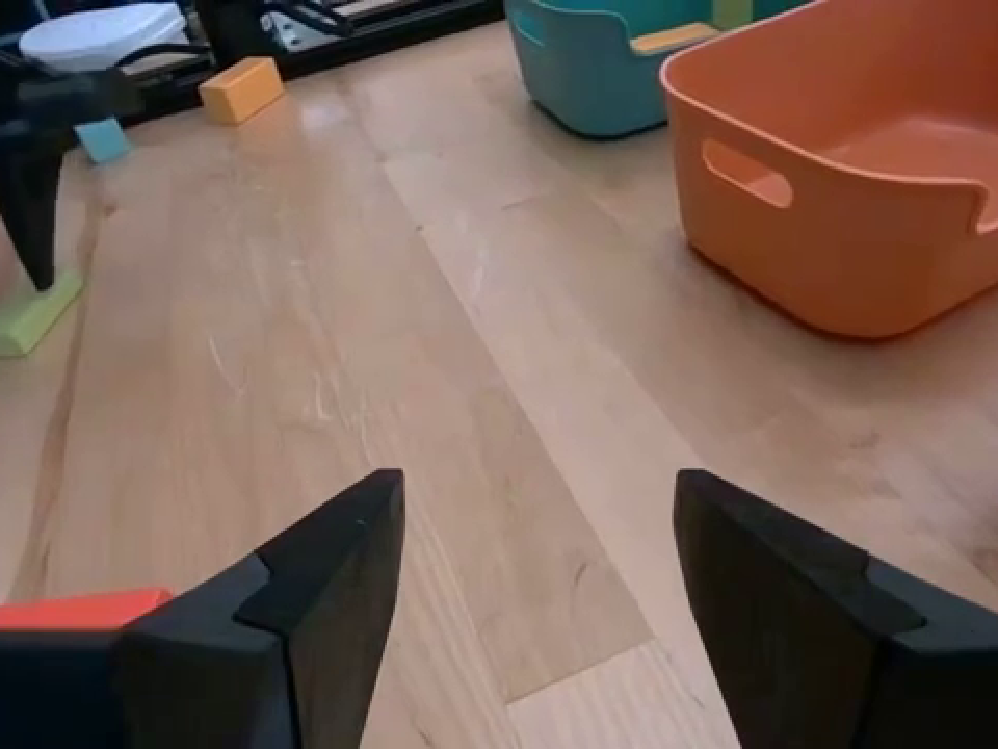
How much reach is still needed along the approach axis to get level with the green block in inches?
The green block is 9.5 inches ahead.

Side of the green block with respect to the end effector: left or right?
Looks like left.

